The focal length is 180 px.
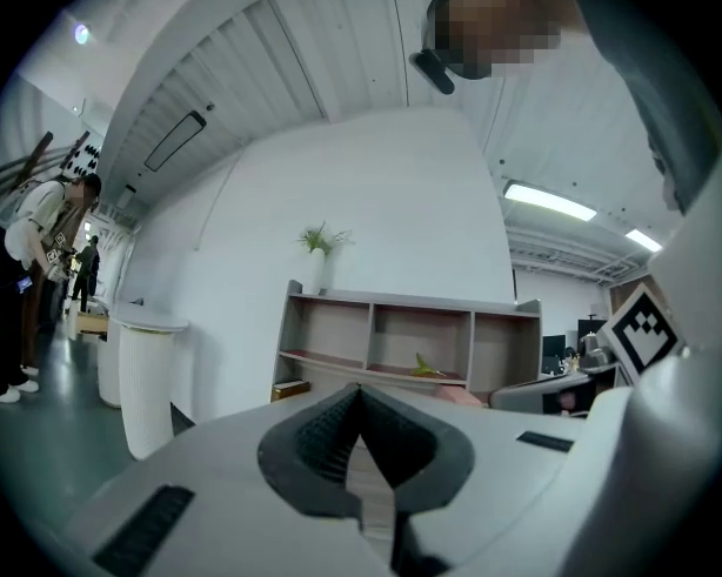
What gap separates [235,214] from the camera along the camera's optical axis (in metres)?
1.059

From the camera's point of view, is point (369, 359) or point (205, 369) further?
point (205, 369)

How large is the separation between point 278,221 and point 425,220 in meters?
0.783

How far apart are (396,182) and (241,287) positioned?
3.263ft

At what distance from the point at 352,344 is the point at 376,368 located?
14.9cm

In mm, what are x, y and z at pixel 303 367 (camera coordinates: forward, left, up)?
(661, 231, -320)

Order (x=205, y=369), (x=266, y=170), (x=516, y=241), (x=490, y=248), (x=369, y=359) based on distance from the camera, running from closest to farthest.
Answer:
1. (x=369, y=359)
2. (x=490, y=248)
3. (x=205, y=369)
4. (x=266, y=170)
5. (x=516, y=241)

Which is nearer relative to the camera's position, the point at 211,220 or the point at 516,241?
the point at 211,220

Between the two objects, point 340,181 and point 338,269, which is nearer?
point 338,269

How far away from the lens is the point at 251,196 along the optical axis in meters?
1.073

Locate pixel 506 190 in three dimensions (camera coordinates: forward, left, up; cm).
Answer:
(124.6, -131.2, 89.3)

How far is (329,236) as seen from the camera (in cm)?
76.7

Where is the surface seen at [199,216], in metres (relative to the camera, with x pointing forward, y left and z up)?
(1.215, 1.464, 0.675)

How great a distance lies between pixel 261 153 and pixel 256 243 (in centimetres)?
107.2

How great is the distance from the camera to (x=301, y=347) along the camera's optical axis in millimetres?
690

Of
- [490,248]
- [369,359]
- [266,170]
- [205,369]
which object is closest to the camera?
[369,359]

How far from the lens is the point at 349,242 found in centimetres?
79.0

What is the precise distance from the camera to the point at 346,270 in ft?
2.479

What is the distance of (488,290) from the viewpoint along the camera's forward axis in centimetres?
61.6

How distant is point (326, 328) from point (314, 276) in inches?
8.36

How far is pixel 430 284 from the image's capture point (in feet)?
2.190

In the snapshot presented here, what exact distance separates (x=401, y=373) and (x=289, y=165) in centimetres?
143.0

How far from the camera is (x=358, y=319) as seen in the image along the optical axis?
679mm
